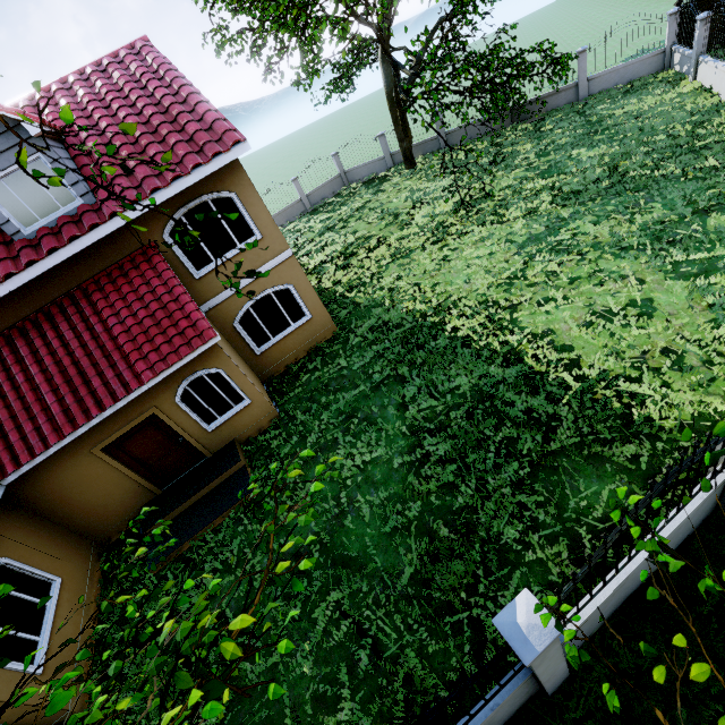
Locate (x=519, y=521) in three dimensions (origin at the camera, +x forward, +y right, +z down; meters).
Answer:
(6.52, 2.82, 2.86)

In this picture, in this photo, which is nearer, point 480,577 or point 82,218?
point 480,577

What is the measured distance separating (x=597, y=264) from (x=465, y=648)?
977 cm

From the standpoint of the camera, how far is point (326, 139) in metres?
50.5

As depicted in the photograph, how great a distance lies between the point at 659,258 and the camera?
9.21 meters

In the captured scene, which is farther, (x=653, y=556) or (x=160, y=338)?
(x=160, y=338)

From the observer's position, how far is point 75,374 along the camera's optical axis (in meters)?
8.39

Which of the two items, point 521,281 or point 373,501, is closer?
point 373,501

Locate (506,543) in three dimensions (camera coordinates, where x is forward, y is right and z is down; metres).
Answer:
(6.37, 2.54, 3.17)

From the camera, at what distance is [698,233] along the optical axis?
31.0ft

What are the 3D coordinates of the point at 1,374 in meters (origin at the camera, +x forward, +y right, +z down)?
(8.41, -8.37, 0.28)

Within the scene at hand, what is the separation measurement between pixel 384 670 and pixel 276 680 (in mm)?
1929

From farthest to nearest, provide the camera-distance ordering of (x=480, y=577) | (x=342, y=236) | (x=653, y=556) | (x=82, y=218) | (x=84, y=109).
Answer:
(x=342, y=236)
(x=84, y=109)
(x=82, y=218)
(x=480, y=577)
(x=653, y=556)

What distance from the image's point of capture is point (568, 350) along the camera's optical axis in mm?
8648

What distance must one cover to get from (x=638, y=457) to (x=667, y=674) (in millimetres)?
3152

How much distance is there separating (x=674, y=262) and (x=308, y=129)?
76.6 metres

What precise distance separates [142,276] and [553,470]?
10322mm

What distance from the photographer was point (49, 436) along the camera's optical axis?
8008mm

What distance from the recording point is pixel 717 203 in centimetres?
978

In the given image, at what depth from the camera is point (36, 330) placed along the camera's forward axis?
8719mm

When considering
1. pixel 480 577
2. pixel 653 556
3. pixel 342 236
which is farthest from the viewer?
pixel 342 236

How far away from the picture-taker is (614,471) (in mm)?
6453

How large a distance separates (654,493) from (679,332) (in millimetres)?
5938
